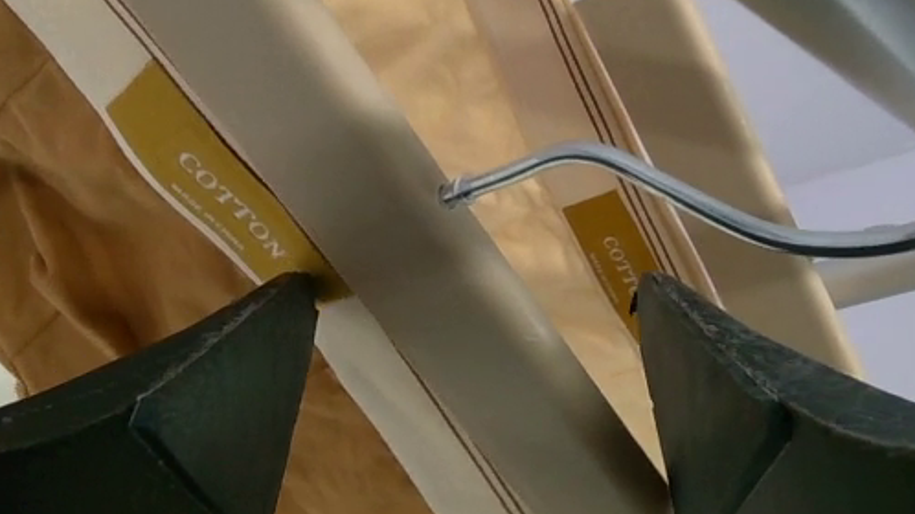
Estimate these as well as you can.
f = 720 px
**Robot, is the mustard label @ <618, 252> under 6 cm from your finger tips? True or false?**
false

